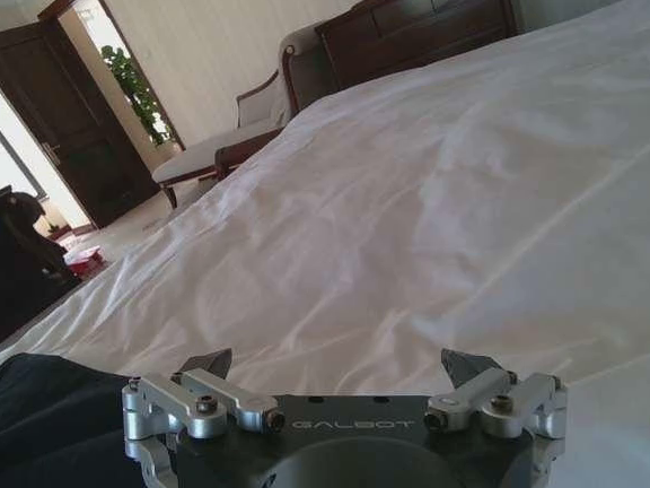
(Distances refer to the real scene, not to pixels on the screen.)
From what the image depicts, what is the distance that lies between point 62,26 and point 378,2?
3.639 meters

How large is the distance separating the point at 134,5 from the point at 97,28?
0.790 metres

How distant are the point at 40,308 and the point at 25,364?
3203 millimetres

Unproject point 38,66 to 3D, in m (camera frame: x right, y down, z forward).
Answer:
(-2.843, -1.768, 4.343)

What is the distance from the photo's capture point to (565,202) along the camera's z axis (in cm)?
41.3

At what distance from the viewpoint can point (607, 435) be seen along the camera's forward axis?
210 mm

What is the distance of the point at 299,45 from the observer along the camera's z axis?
111.17 inches

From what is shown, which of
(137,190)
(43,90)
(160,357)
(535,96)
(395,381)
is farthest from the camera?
(137,190)

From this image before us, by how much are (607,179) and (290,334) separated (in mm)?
329

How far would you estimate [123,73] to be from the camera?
4.866 metres

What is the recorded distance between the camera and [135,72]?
15.549 ft

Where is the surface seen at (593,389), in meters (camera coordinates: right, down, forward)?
(0.142, 0.077, 0.233)

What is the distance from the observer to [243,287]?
536 millimetres

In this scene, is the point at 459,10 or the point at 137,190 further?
the point at 137,190

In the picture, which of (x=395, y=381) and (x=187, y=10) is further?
(x=187, y=10)

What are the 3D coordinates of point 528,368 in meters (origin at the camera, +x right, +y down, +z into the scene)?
(0.124, 0.076, 0.268)

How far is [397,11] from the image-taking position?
2686mm

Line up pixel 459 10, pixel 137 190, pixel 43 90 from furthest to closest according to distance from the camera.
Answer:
pixel 137 190 > pixel 43 90 > pixel 459 10

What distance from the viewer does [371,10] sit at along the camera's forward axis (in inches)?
107.89

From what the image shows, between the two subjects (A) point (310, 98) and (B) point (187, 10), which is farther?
(B) point (187, 10)

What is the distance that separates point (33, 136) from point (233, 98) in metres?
2.031

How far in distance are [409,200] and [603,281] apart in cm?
26.6

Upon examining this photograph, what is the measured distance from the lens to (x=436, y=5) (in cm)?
258.5
